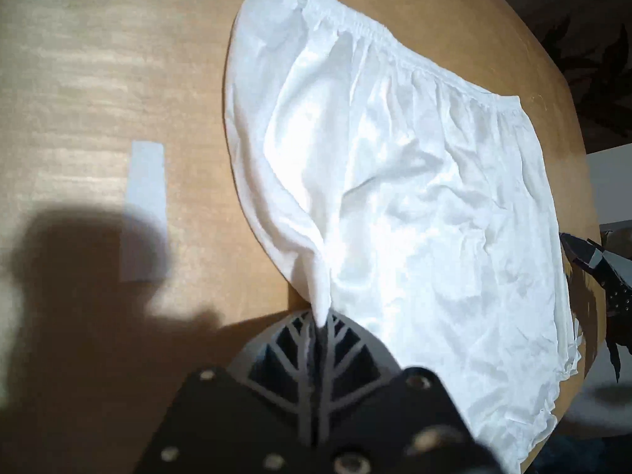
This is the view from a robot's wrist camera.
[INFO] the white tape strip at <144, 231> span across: 12 millimetres.
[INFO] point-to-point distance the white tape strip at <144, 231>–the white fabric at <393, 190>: 114 millimetres.
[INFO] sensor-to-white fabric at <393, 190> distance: 154 millimetres.
